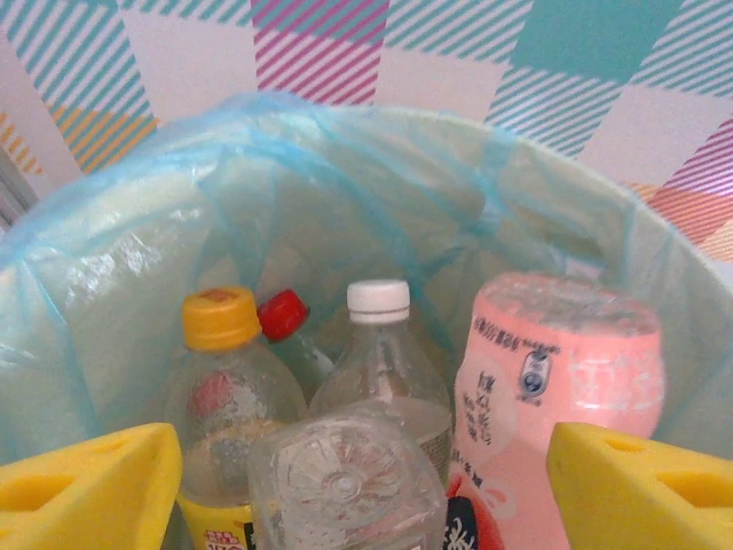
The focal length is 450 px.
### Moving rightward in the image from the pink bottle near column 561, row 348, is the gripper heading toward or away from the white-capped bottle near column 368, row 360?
away from

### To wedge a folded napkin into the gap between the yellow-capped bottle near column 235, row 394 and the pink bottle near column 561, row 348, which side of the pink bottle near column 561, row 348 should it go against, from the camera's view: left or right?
left

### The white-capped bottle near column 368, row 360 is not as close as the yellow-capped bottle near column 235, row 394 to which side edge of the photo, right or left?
left

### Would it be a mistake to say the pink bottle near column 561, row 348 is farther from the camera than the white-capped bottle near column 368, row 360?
yes

